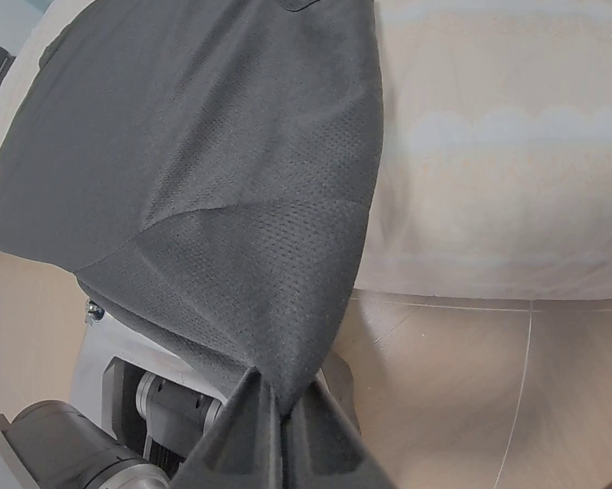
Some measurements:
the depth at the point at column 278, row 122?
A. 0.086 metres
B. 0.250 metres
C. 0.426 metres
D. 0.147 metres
D
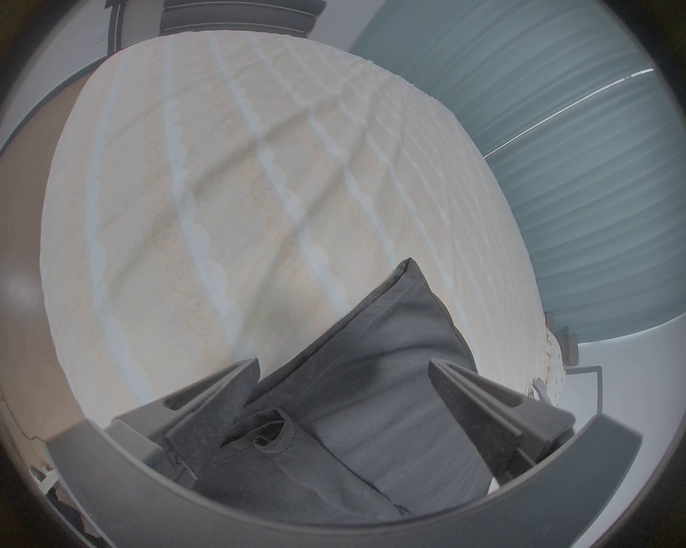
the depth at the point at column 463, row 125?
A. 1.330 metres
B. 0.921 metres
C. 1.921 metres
B
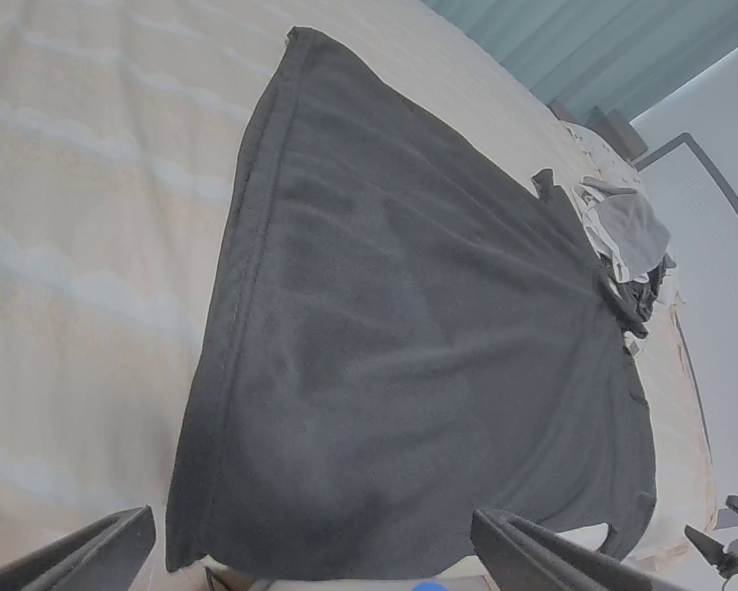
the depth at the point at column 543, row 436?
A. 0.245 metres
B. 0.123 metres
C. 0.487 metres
A
